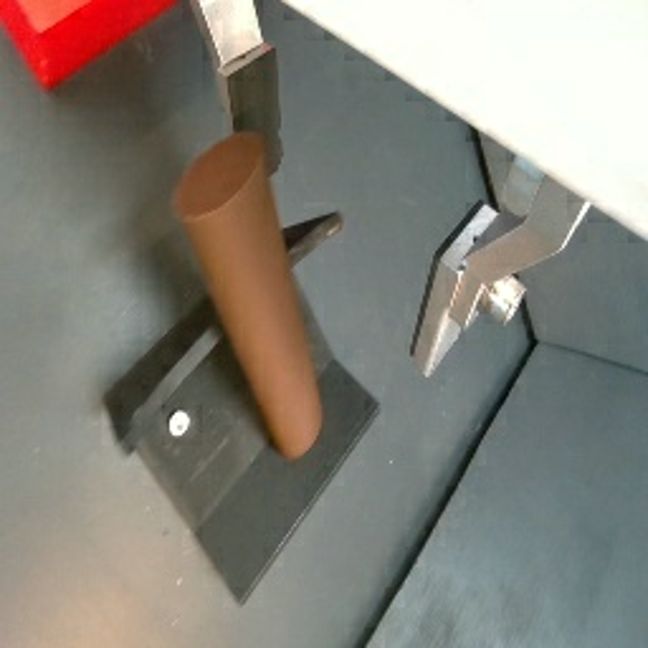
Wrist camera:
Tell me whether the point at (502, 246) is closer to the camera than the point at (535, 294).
yes
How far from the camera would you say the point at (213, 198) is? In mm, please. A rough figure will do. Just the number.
122
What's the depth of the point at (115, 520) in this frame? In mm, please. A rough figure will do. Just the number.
207
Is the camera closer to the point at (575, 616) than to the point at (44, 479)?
no
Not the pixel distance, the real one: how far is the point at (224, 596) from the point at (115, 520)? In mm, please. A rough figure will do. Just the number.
76
